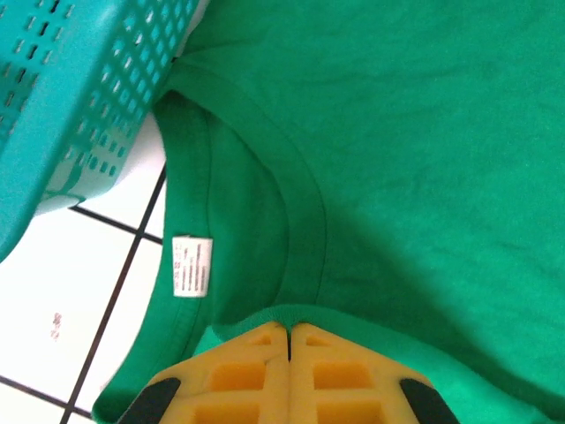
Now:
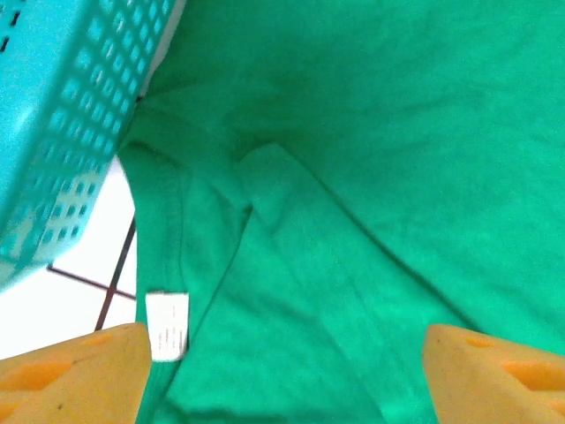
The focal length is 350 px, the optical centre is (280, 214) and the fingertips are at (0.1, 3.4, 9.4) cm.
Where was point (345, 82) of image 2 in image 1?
[366, 50]
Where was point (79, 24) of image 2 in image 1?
out of view
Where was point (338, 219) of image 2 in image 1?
[355, 174]
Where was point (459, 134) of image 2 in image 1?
[471, 101]
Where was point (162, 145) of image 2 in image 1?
[196, 95]
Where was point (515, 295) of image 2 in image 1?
[521, 251]
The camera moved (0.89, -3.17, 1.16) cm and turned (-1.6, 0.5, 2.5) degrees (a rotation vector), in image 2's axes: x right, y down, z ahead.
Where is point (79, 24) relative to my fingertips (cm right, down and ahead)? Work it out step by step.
Match in image 1: out of view, so can't triangulate
Estimated depth ≈ 8.2 cm
Right of the camera = (x - centre x) × depth / focal length = (79 - 280) × 8.2 / 350 = -4.7 cm
Down from the camera = (y - centre y) × depth / focal length = (24 - 214) × 8.2 / 350 = -4.5 cm
Offset = (right, down, depth) - fingertips = (-4.7, -4.5, 8.2) - (0.1, 3.4, 9.4) = (-4.8, -7.9, -1.2) cm
Between the fingers? no
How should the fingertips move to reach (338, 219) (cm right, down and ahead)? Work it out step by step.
Match in image 1: (355, 174)
Lens distortion: small
Without the rotation = (355, 174) rotated by (1.6, -0.5, -2.5) degrees = (350, 161)
Parallax in y = 161 - 219 = -58 px
Pixels from centre = 161 - 214 = -53 px
Depth = (focal length × move down - pixels from centre × move ahead) / parallax = (350 × (-3.17) - (-53) × 1.16) / (-58) = (-1109.5 - (-61.48)) / (-58) = -1048.02 / (-58) = 18.1 cm
Right of the camera = (x - centre x) × depth / focal length = (338 - 280) × 18.1 / 350 = 3.0 cm
Down from the camera = (y - centre y) × depth / focal length = (219 - 214) × 18.1 / 350 = 0.3 cm
Offset = (right, down, depth) - fingertips = (3.0, 0.3, 18.1) - (0.1, 3.4, 9.4) = (2.9, -3.1, 8.7) cm
Between the fingers? no
